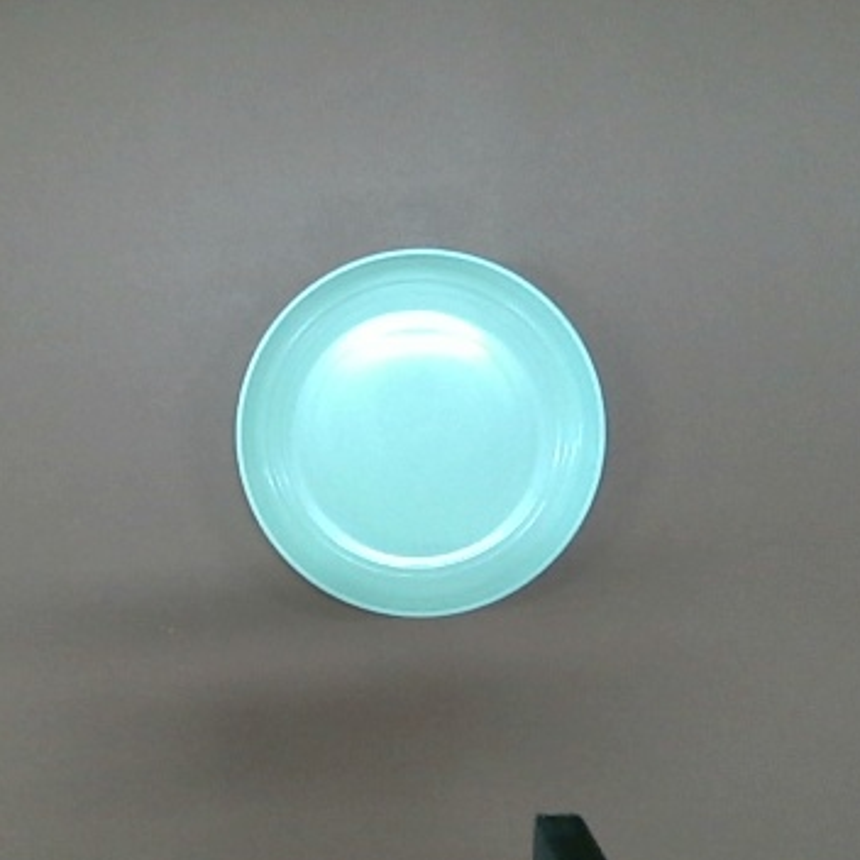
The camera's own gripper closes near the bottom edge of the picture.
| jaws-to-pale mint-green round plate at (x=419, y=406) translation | right: 6.7 centimetres, up: 6.9 centimetres, forward: 37.0 centimetres |
